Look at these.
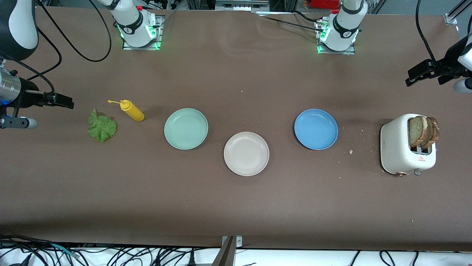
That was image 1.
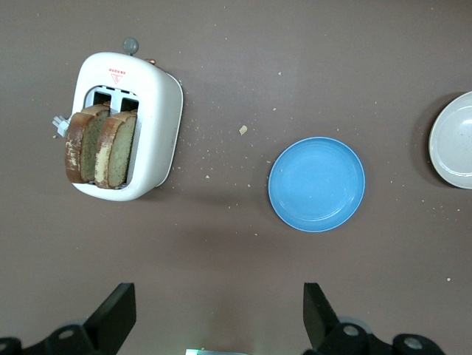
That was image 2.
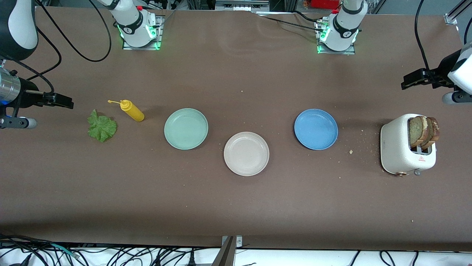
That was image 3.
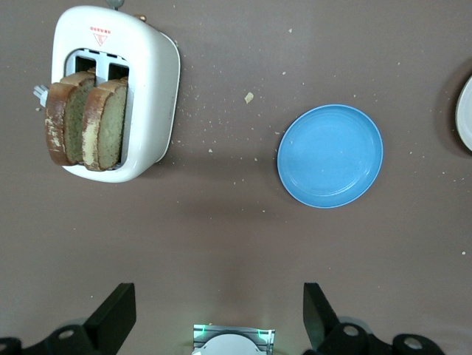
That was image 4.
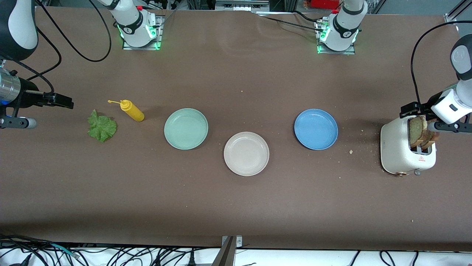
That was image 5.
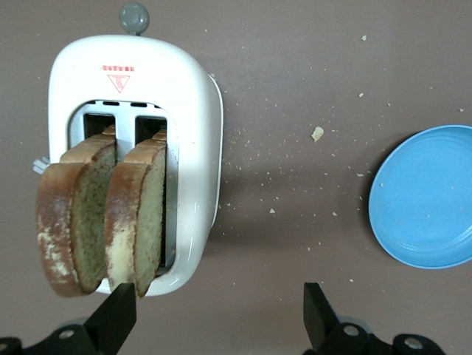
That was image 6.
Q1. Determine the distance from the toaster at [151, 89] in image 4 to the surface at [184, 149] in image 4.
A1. The straight-line distance between the toaster at [151, 89] in image 4 and the surface at [184, 149] in image 4 is 7.5 inches.

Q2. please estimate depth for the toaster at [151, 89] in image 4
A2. Looking through the camera, the toaster at [151, 89] in image 4 is about 14.5 inches away.

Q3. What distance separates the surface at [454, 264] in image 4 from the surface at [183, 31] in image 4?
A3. As the crow flies, the surface at [454, 264] in image 4 to the surface at [183, 31] in image 4 is 29.1 inches.

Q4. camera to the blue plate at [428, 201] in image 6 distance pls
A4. The camera is separated from the blue plate at [428, 201] in image 6 by 15.7 inches.

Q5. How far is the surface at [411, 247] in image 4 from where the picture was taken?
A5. Looking through the camera, the surface at [411, 247] in image 4 is about 24.3 inches away.

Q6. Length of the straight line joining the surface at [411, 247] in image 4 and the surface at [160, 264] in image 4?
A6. Straight-line distance, the surface at [411, 247] in image 4 to the surface at [160, 264] in image 4: 21.7 inches.

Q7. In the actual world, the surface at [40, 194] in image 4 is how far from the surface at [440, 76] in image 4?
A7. The distance of the surface at [40, 194] in image 4 from the surface at [440, 76] in image 4 is about 31.5 inches.

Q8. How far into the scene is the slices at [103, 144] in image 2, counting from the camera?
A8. Along the camera's viewing axis, the slices at [103, 144] in image 2 is 14.2 inches out.

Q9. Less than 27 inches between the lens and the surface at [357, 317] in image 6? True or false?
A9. true

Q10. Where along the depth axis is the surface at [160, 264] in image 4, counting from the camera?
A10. Measured from the camera, the surface at [160, 264] in image 4 is 24.7 inches away.

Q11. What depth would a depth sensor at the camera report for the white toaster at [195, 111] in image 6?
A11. The scene depth at the white toaster at [195, 111] in image 6 is 8.8 inches.

